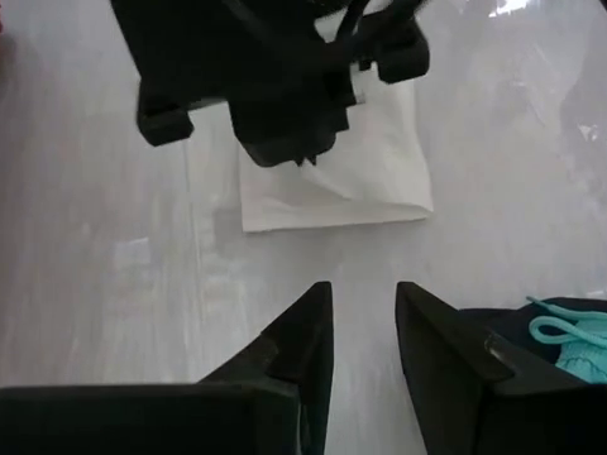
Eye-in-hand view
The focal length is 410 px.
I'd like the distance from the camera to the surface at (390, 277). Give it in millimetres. approx. 336 mm
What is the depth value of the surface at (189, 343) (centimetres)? approx. 31.8 cm
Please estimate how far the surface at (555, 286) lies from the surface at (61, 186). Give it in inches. approx. 17.4 in
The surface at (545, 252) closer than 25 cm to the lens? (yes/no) no
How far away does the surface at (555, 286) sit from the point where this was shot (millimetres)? approx. 327 mm
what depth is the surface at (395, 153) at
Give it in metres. approx. 0.388 m
